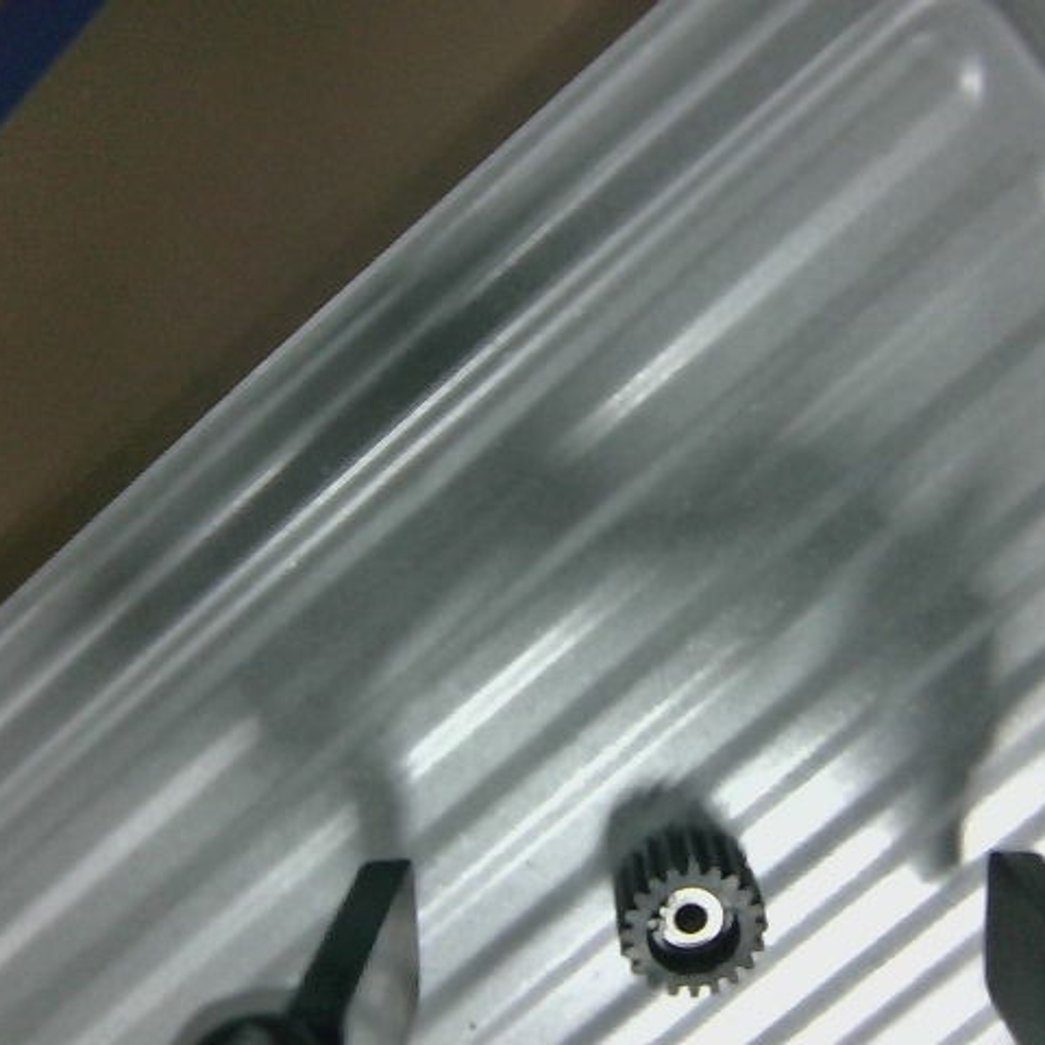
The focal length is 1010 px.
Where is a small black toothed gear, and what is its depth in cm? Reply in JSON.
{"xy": [691, 913], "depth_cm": 14.5}
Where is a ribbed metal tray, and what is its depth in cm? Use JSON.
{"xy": [806, 451], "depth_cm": 14.3}
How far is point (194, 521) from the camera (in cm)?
14.1
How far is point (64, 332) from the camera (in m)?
0.140
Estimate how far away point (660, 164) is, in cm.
13.6
